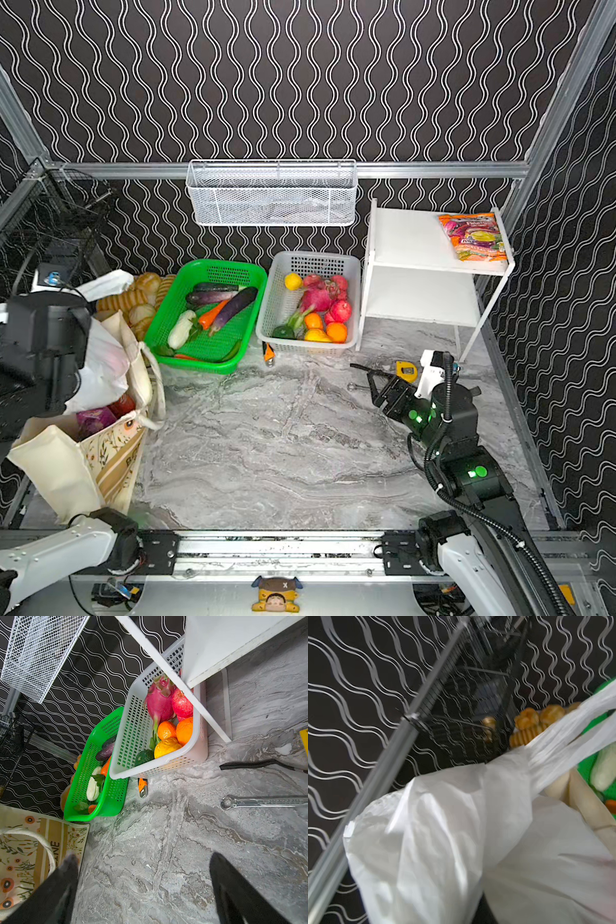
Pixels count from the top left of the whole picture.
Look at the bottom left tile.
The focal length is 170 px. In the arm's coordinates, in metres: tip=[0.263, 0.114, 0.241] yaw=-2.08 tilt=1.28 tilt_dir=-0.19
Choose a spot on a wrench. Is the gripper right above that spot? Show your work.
Wrench: pixel (301, 799)
Where the gripper would land: (270, 890)
Gap right in the picture ~ 0.078 m
Gap up in the picture ~ 0.090 m
Picture right, in the arm's axes = (cos(yaw), sin(yaw)) = (cos(-2.08), sin(-2.08)) = (-0.487, -0.873)
Picture up, in the arm's axes = (-sin(yaw), cos(yaw)) = (0.873, -0.487)
Move = gap right * picture right + gap up * picture up = 0.078 * (-0.487, -0.873) + 0.090 * (0.873, -0.487) = (0.041, -0.112) m
Target = tip + move = (0.263, 0.114) + (0.041, -0.112) = (0.304, 0.002) m
Length of the move = sqrt(0.041**2 + (-0.112)**2) = 0.119 m
Lined up (within 0.02 m)? 0.119 >= 0.02, so no
